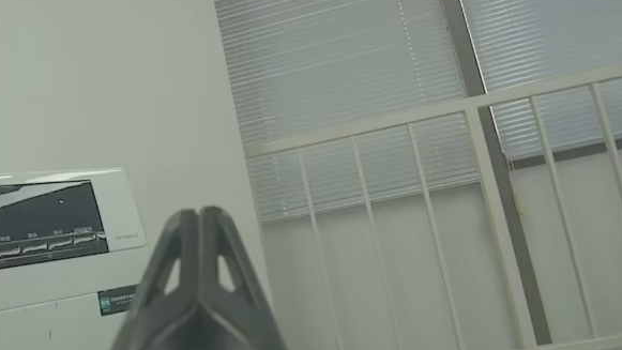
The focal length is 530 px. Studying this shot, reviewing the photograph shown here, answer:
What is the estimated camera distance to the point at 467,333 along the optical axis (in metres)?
1.79

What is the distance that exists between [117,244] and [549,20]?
1957 mm

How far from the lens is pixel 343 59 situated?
182.5 centimetres

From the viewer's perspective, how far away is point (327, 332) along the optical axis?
1818 millimetres

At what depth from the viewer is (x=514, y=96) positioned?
197.2 cm

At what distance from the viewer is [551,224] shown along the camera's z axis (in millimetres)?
1987

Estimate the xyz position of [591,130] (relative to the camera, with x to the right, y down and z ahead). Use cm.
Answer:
(96.8, -15.6, 203.8)

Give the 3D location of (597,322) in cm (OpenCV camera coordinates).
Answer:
(98.7, 51.8, 200.5)

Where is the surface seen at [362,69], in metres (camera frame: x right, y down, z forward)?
(0.162, -0.353, 1.824)

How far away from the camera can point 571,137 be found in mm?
2044

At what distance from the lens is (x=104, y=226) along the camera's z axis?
0.53 meters

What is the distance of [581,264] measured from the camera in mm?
1996

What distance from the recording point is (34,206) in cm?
48.7
